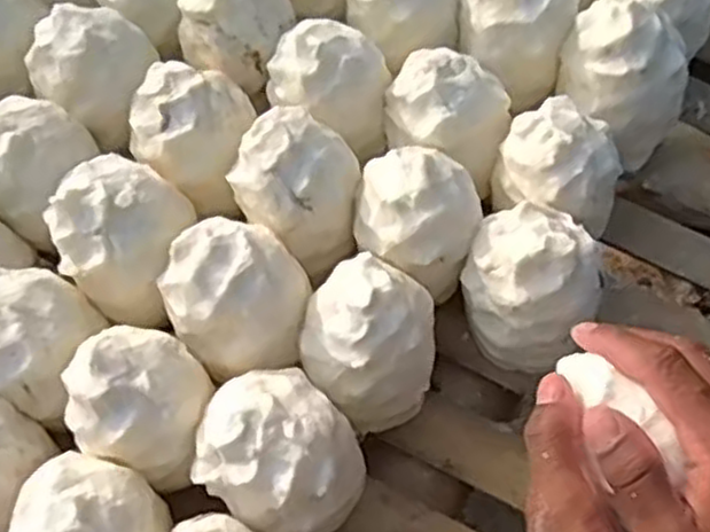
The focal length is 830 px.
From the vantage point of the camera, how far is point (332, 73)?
0.534 m

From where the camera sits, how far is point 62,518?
423 mm

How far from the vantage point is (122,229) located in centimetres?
49.0

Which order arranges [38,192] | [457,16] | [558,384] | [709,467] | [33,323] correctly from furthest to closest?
1. [457,16]
2. [38,192]
3. [33,323]
4. [558,384]
5. [709,467]

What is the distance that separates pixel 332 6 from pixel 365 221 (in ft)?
0.631

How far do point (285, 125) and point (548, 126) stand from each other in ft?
0.539

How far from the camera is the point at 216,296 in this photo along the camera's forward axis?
0.472 m

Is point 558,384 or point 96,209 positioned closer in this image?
point 558,384

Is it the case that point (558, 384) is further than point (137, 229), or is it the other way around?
point (137, 229)

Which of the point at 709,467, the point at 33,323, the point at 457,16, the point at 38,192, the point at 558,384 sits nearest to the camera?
the point at 709,467

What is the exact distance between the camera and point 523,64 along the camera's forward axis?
56.9cm

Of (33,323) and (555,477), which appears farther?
(33,323)

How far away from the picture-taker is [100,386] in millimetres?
446

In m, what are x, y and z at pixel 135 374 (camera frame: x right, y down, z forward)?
(-0.121, 0.060, 0.458)

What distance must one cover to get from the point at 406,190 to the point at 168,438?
19.7 cm

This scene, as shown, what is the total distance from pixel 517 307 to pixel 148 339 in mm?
215

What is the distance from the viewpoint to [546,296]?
476 mm

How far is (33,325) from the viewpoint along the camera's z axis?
47.4 centimetres

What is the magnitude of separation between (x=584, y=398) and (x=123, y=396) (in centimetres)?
24.4

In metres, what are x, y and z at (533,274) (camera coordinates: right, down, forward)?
(0.102, 0.005, 0.472)

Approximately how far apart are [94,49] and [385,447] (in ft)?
1.059

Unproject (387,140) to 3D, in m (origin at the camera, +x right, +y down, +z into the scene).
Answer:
(0.022, -0.087, 0.575)

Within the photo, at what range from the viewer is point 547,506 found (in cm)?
34.6
